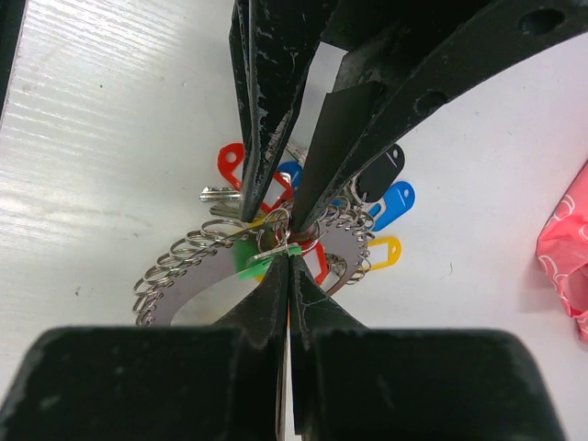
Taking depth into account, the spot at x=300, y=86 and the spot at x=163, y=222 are 12.2 cm apart.
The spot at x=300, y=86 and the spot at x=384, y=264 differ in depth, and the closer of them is the spot at x=300, y=86.
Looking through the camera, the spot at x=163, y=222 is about 19.0 cm away.
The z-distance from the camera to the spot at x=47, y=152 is 16.2 cm.
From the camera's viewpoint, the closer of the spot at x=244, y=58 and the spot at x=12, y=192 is the spot at x=244, y=58.
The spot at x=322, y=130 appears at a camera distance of 14.0 cm.
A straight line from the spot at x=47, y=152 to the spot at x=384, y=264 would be 21.4 cm long.
